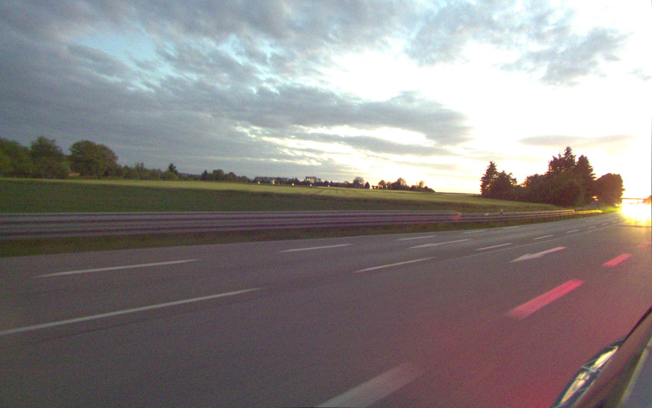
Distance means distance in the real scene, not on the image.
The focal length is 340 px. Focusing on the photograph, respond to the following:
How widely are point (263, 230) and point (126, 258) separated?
7.83 meters

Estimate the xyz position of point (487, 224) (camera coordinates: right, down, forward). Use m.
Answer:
(11.64, 1.67, 23.65)

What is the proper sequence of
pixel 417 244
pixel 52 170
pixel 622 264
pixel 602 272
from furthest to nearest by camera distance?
1. pixel 52 170
2. pixel 417 244
3. pixel 622 264
4. pixel 602 272

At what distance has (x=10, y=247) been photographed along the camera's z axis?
1014 cm

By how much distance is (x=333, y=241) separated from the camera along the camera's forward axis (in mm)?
13451

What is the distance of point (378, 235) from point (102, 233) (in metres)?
11.2

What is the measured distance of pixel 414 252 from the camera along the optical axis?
34.6 feet

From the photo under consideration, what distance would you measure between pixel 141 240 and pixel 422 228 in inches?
585

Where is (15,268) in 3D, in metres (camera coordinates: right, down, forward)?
(-6.99, 1.49, 7.70)

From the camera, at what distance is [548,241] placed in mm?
13769

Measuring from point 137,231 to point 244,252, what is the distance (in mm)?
4465

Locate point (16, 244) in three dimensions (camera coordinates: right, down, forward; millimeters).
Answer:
(-10381, 1460, 11466)

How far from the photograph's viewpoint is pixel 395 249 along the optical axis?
36.8ft

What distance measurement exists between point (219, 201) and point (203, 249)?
22036 millimetres

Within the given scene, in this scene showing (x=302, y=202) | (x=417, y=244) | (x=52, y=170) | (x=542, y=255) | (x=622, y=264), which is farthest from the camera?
(x=52, y=170)

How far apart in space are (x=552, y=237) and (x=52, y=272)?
18235 millimetres

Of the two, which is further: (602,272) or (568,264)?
(568,264)

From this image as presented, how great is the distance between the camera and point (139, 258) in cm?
902

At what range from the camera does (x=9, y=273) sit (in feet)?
23.2

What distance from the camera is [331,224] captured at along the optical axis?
1643 cm

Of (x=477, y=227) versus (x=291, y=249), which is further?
(x=477, y=227)

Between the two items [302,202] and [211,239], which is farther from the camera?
[302,202]

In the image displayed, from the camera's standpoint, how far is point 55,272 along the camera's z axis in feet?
23.9
